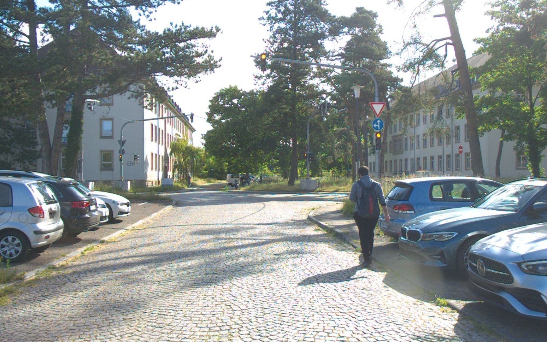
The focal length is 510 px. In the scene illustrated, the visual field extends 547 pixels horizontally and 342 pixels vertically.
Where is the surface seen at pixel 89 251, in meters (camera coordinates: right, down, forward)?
(-4.04, 1.69, 11.11)

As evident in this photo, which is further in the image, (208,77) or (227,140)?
(227,140)

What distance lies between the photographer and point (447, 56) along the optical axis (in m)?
27.9

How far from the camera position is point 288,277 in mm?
7752

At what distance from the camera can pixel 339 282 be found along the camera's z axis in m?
7.41

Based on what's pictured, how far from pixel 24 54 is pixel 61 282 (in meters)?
22.9

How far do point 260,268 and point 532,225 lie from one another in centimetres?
414

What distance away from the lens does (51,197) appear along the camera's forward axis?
10.4m

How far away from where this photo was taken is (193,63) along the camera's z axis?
29300 millimetres

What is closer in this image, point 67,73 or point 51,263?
point 51,263

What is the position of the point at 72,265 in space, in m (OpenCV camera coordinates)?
(-3.69, 1.64, 9.28)

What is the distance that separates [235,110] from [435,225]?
59524 mm

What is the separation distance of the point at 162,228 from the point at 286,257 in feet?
21.8

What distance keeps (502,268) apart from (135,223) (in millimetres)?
14077

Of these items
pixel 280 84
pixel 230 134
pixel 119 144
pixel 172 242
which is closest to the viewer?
pixel 172 242

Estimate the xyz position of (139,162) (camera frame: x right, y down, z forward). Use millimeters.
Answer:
(-15158, -979, 57473)

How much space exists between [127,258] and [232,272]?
261cm

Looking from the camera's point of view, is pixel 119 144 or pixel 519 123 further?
pixel 119 144

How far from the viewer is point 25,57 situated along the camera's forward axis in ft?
82.2

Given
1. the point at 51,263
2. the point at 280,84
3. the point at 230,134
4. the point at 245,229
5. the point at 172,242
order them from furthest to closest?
the point at 230,134 > the point at 280,84 > the point at 245,229 > the point at 172,242 > the point at 51,263

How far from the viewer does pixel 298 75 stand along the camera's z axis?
4990cm

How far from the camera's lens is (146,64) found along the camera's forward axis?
2678cm

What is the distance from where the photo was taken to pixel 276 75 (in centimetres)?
5505
